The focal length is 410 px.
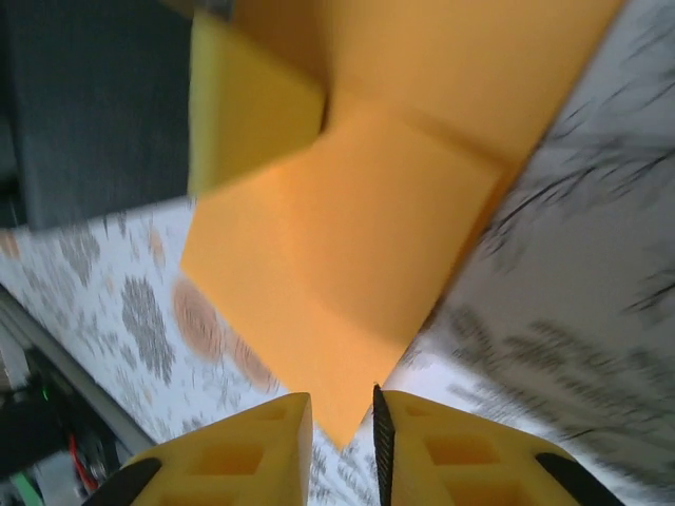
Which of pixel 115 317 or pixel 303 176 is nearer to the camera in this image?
pixel 303 176

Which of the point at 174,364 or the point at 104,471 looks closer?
the point at 174,364

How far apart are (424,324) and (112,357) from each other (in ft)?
0.843

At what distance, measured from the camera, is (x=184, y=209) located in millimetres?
171

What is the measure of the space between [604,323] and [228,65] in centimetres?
9.0

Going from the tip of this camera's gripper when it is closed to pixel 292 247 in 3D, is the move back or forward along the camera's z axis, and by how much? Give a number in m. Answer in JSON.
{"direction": "forward", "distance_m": 0.039}

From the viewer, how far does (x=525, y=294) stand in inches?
3.48

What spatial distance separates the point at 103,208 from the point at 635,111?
0.102 m

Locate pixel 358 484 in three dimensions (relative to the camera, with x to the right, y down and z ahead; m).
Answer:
(0.006, 0.080, 0.142)

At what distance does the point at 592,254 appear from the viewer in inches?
3.08

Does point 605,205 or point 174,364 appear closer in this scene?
point 605,205

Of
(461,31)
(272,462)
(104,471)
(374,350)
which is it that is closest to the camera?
(272,462)

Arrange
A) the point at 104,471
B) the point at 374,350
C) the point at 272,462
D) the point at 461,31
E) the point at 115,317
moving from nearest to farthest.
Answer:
1. the point at 272,462
2. the point at 461,31
3. the point at 374,350
4. the point at 115,317
5. the point at 104,471

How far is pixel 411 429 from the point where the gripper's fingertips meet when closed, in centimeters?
2.6

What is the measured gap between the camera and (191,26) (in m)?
0.075

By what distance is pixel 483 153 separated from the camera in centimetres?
8.7

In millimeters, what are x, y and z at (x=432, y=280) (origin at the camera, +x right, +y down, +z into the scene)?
(23, 7, 102)

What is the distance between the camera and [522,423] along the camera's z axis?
96mm

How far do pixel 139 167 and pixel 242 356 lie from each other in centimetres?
10.5

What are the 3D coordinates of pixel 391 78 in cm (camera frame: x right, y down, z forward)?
(1.2, -4.1, 9.6)

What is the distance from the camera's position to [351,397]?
0.132 meters

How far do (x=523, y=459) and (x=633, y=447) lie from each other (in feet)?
0.128

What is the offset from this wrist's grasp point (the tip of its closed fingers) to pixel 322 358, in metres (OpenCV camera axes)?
(-0.007, 0.000, 0.044)

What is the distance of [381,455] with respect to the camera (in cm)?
8.2

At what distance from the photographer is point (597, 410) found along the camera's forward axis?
0.085 m

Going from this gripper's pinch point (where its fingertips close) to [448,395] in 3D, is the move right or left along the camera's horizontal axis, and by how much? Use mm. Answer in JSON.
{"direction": "right", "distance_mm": 27}

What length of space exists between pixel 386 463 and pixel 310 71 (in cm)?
9.6
